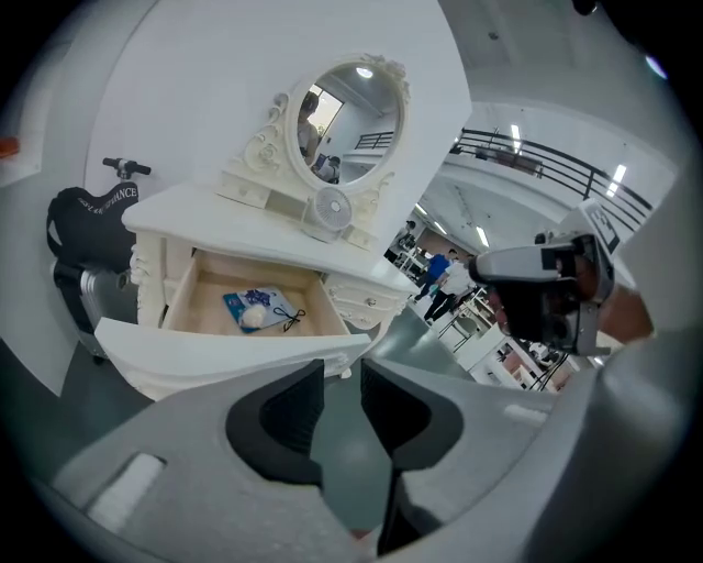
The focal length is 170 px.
how about the drawer at (250,309), is it farther than 200 mm from the camera
(yes/no)
Yes

Which is the more distant of the spot at (224,349) and the spot at (201,331)? Answer in a sentence.
Of the spot at (224,349) and the spot at (201,331), the one sitting further away is the spot at (201,331).

What's the distance to the spot at (336,337) from the camera position? (Unit: millimetres) Answer in a sentence.
The spot at (336,337) appears at a camera distance of 264 mm.

Give an estimate of the distance between the drawer at (250,309) and the spot at (359,337). (Unit: millimetres) Answer in a sentence.
The distance separating the drawer at (250,309) and the spot at (359,337) is roughly 219 mm.

does the spot at (359,337) sit further than 400 mm away from the lens
(yes/no)
No

